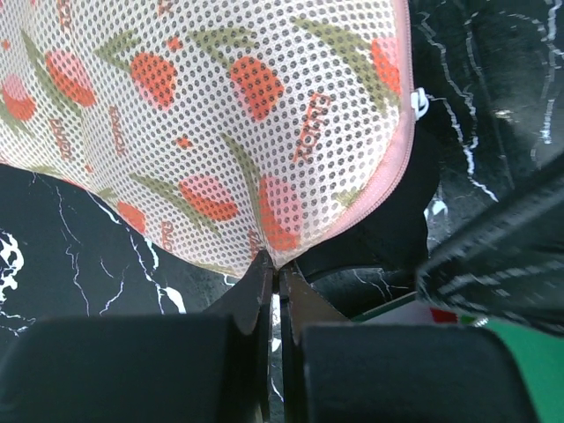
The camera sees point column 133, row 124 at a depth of 14 centimeters.
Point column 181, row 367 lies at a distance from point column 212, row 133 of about 10 centimeters.
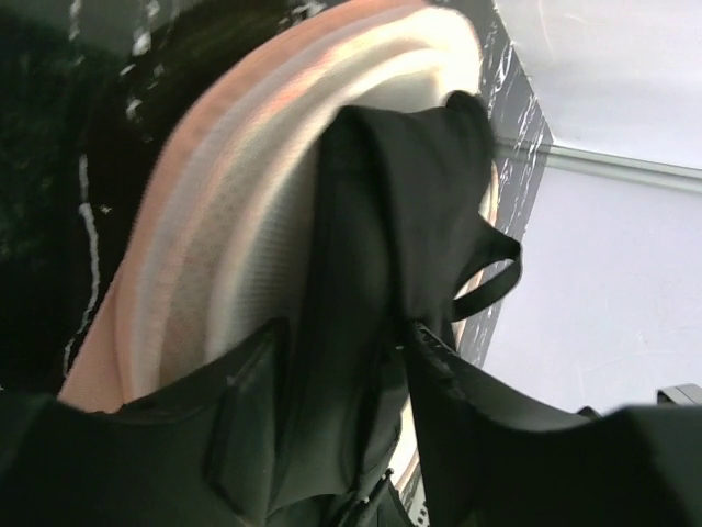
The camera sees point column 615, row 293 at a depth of 68 centimeters.
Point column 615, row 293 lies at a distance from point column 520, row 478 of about 75 centimeters.
